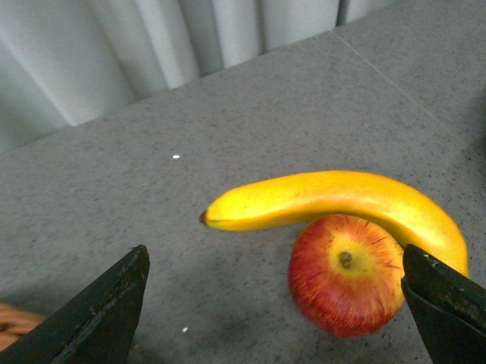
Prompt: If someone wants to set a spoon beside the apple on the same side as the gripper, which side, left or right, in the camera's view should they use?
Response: left

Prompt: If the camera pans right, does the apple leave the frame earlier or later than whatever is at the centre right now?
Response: later

